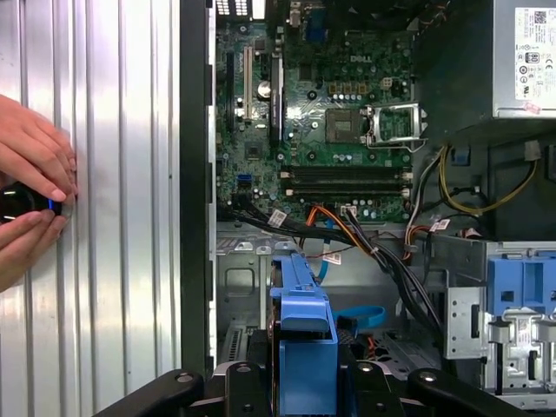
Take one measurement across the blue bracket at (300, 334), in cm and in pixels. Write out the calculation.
Physical size ≈ 2.1 cm
Endpoints: (280, 336), (335, 332)
Size in pixels = sqrt((335 - 280)^2 + (336 - 332)^2) = 55 px
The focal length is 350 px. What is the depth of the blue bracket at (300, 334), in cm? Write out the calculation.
Depth = focal length * physical size / size in pixels = 350 * 2.1 / 55 = 13.4 cm
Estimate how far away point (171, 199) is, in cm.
43.6
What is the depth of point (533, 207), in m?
0.369
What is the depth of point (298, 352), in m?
0.125
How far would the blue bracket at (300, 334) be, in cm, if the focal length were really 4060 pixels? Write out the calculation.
Depth = focal length * physical size / size in pixels = 4060 * 2.1 / 55 = 155.0 cm
